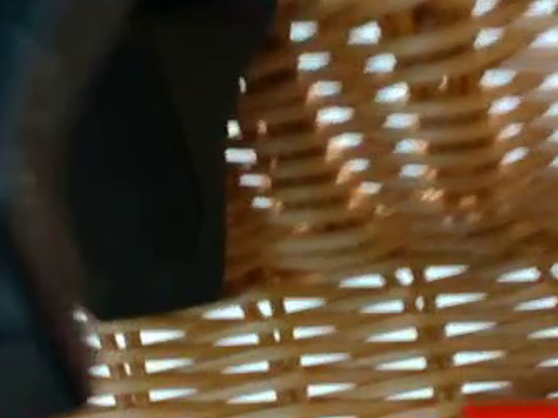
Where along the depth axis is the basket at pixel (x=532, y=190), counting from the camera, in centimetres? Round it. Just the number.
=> 17
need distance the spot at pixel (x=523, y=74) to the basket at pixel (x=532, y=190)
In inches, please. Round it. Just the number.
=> 1
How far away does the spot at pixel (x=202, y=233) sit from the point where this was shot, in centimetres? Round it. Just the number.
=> 14
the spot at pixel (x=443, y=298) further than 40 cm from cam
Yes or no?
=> no
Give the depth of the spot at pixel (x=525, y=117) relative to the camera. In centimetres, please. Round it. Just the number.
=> 16
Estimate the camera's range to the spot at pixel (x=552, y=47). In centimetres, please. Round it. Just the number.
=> 15
